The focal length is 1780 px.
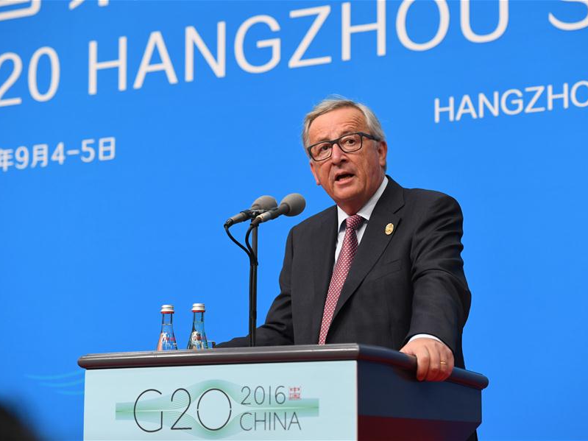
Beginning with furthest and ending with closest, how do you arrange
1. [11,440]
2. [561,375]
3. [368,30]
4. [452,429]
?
[368,30], [561,375], [452,429], [11,440]

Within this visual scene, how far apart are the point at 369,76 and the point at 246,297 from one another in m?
1.07

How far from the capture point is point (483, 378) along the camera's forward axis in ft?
14.3

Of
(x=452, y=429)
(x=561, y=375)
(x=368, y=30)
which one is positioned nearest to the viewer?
(x=452, y=429)

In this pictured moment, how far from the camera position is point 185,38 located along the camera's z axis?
8181mm

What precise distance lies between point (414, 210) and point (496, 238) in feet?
5.71

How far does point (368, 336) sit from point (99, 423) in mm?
1242

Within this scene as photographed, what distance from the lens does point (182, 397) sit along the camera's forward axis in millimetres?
3598

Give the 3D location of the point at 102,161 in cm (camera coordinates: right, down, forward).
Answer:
(-91, -28, 842)

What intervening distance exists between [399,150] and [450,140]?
0.26 metres

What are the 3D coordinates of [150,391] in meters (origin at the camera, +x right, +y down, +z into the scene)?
(-0.30, 0.35, 3.67)

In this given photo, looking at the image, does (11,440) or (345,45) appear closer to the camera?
(11,440)

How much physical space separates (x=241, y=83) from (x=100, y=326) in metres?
1.28

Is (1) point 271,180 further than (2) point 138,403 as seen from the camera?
Yes

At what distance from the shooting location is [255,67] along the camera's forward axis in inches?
311

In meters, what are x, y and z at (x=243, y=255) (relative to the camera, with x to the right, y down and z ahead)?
(-0.22, 0.15, 7.69)

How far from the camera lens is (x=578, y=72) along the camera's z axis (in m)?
6.54

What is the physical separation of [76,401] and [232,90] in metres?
1.56

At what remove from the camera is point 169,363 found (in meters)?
3.64

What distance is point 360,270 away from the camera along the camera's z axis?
16.0 feet

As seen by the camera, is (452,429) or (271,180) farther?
(271,180)

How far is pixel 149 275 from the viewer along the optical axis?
26.3ft

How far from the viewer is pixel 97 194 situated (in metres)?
8.43
